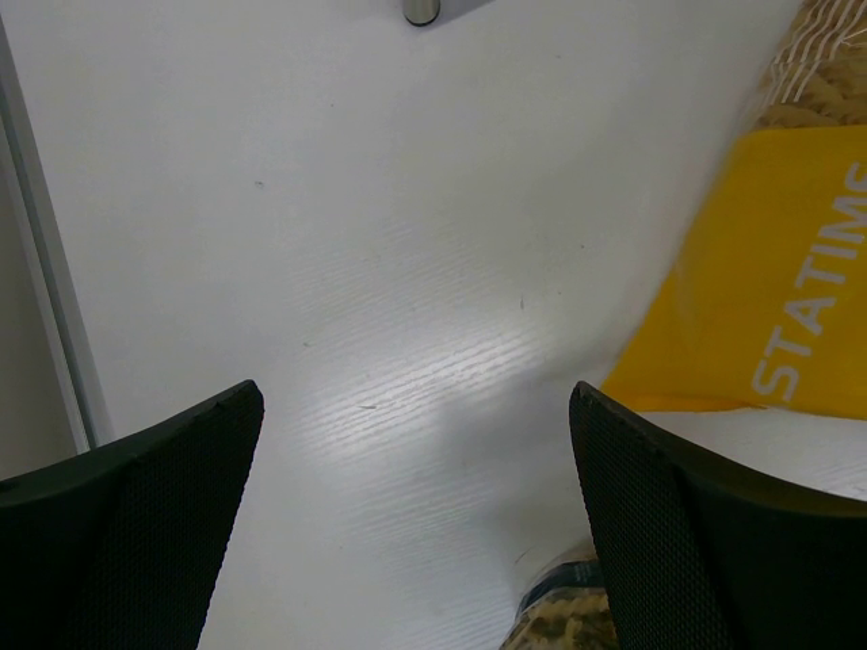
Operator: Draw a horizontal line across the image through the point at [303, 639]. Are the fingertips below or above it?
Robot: Above
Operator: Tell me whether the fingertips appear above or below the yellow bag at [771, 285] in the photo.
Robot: Below
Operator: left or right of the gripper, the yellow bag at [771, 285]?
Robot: Right
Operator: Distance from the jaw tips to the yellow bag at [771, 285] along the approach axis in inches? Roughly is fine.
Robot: Approx. 4 inches
